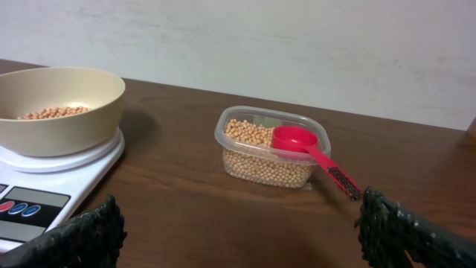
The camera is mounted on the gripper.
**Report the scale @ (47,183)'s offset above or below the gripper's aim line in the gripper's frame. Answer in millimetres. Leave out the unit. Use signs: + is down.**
98

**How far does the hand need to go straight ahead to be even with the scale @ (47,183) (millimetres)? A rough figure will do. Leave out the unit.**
155

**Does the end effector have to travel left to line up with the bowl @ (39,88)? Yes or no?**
yes

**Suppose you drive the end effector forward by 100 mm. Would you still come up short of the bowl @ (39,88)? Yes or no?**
yes

